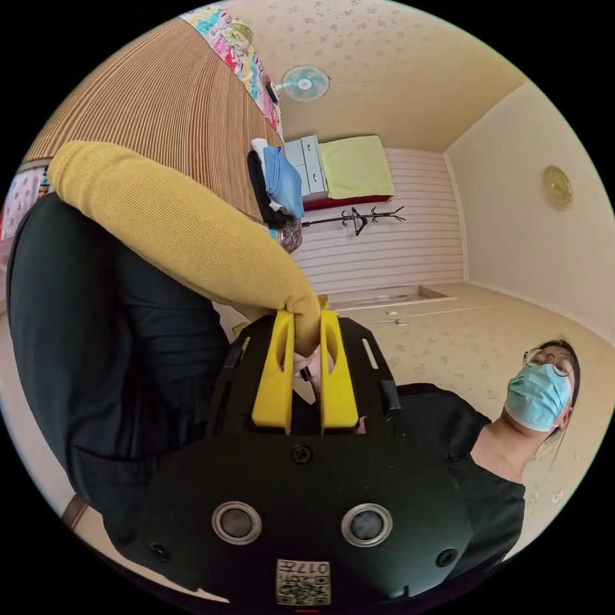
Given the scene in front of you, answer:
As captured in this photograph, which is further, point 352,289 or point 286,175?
point 352,289

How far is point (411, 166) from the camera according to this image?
2.147 metres

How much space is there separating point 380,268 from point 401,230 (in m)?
0.723

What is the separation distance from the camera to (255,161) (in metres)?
0.652

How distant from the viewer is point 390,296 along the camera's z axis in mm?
2661

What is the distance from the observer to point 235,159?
51.5cm

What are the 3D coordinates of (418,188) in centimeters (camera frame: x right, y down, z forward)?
(174.3, -205.5, 226.4)

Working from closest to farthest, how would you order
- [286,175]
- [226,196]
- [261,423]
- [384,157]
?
1. [261,423]
2. [226,196]
3. [286,175]
4. [384,157]

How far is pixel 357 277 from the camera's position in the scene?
2.835 m

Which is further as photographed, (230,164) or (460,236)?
(460,236)

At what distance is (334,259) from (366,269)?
537 mm

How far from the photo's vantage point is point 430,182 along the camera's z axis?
7.181 feet

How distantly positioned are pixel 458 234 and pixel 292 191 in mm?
3199

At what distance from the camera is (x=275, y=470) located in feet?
0.135

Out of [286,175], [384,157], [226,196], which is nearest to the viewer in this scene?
[226,196]

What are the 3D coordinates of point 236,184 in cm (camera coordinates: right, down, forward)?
(-27.9, -47.5, 53.7)

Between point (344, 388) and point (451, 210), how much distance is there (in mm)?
3726

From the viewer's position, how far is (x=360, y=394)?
71mm

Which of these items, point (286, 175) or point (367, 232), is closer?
point (286, 175)

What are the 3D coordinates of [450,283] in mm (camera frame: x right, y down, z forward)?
(2457, -536, 2664)

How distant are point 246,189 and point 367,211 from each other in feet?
7.926

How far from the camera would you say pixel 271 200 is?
2.468 feet

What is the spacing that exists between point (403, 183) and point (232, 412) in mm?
3432
